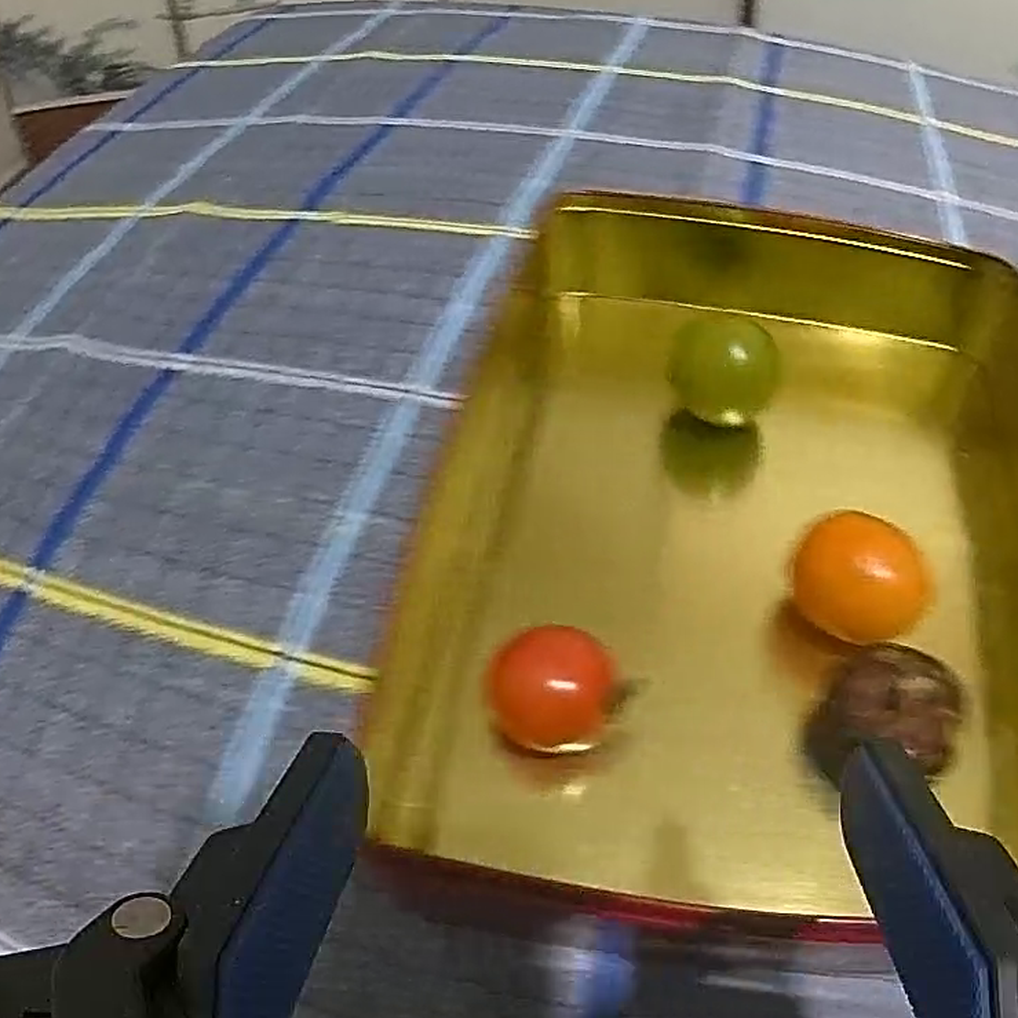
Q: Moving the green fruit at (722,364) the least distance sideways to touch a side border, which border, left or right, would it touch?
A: Right
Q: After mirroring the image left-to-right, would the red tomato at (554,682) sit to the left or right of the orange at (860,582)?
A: Right
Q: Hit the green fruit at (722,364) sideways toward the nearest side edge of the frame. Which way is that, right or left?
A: Right
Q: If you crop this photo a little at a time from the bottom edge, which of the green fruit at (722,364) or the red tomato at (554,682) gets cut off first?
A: The red tomato
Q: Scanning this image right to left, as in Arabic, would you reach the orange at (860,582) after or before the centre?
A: Before
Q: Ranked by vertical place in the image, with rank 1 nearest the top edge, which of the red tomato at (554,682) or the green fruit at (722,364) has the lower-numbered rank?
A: The green fruit
